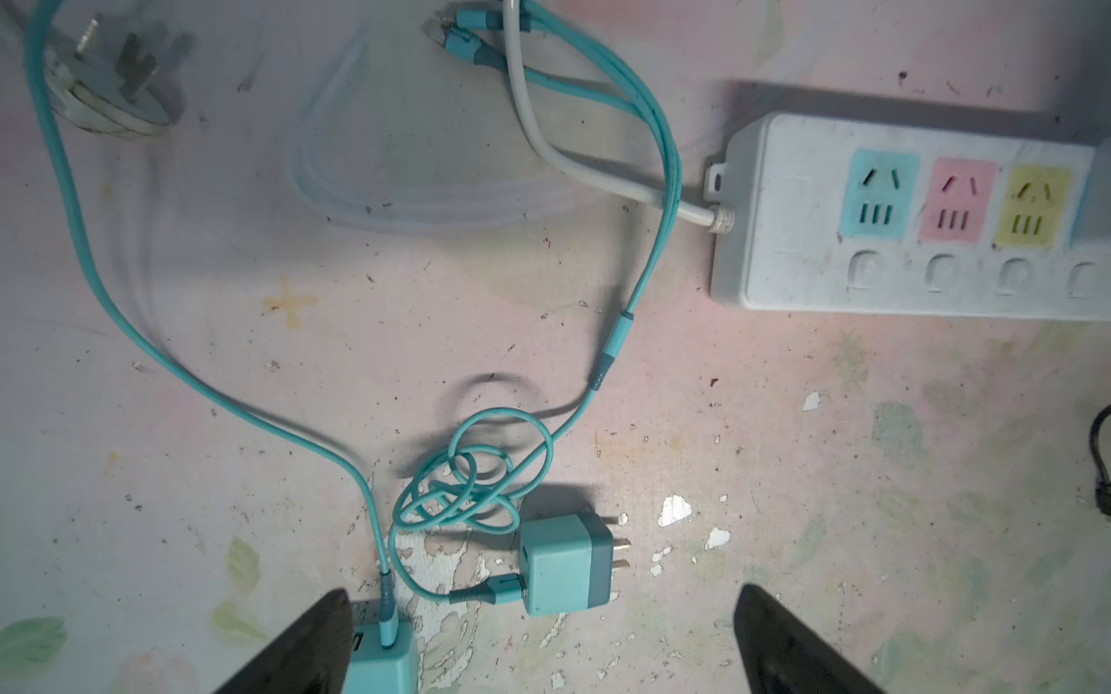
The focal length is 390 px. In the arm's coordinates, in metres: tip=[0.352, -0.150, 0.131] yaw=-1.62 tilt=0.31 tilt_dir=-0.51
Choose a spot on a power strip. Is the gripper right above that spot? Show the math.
Power strip: pixel (889, 218)
Going straight down, the gripper lands at: (512, 430)
Error right in the picture: about 0.169 m
Error up in the picture: about 0.098 m
Picture right, in the arm's axes = (cos(yaw), sin(yaw)) = (cos(-1.62), sin(-1.62)) = (-0.049, -0.999)
Picture up, in the arm's axes = (-sin(yaw), cos(yaw)) = (0.999, -0.049)
Move = error right * picture right + error up * picture up = 0.169 * (-0.049, -0.999) + 0.098 * (0.999, -0.049) = (0.090, -0.174) m
Target = tip + move = (0.352, -0.150) + (0.090, -0.174) = (0.442, -0.324) m
Distance to move = sqrt(0.090^2 + (-0.174)^2) = 0.196 m
Lined up (within 0.02 m)? 0.196 >= 0.02, so no
